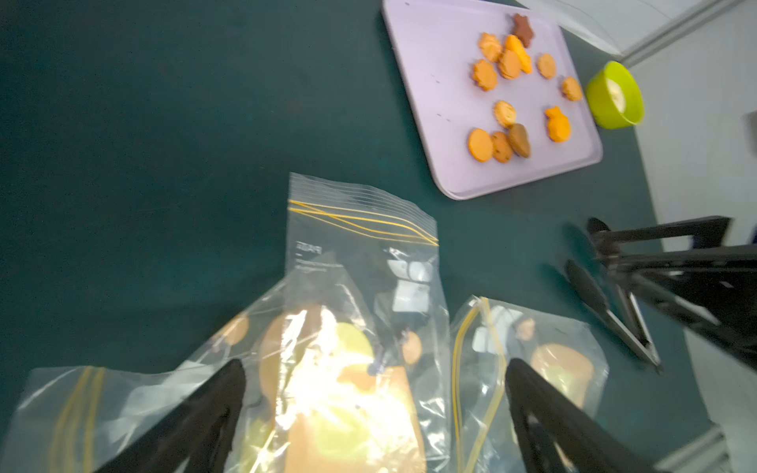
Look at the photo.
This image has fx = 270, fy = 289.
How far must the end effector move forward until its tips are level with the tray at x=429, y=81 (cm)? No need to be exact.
It's 33 centimeters.
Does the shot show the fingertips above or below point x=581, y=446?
The fingertips appear above point x=581, y=446 in the shot.
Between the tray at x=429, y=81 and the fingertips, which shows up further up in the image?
In the image, the tray at x=429, y=81 appears further up.
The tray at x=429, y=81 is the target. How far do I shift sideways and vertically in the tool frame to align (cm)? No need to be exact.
Shift 7 centimeters to the right and 9 centimeters up.
